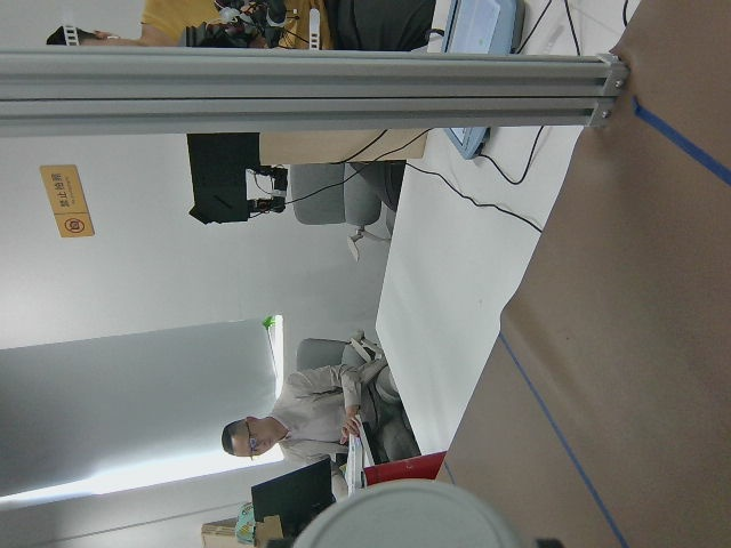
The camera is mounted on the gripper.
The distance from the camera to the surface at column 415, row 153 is 128.7 centimetres.
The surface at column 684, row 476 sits 50.8 centimetres from the camera.
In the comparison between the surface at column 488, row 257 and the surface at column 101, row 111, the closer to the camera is the surface at column 101, row 111.
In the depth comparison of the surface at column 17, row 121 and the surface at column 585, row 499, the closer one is the surface at column 17, row 121.
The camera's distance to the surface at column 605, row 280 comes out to 58.4 centimetres.
